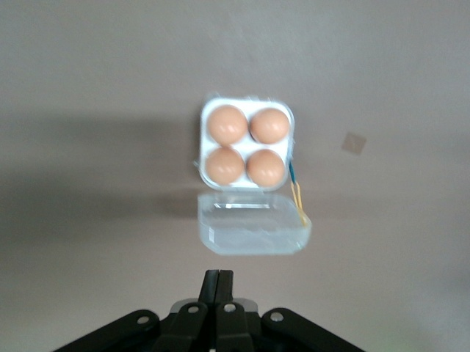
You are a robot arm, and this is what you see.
<question>Would the orange-brown egg at pixel [224, 163] make it through a 2 centimetres-wide passage? (yes/no)</question>
<answer>no</answer>
